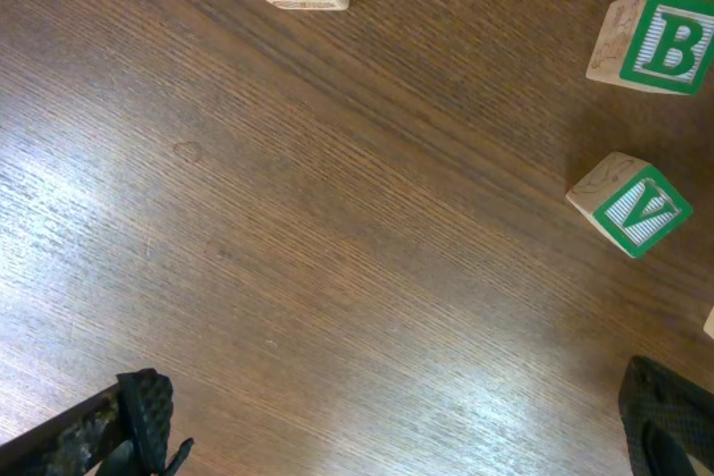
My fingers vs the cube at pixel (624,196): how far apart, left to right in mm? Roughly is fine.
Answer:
right: 98 mm
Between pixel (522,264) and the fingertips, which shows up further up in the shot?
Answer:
pixel (522,264)
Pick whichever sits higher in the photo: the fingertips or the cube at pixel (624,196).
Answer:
the cube at pixel (624,196)
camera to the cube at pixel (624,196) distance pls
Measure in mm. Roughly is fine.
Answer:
~171 mm
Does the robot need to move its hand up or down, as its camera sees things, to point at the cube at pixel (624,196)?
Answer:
up
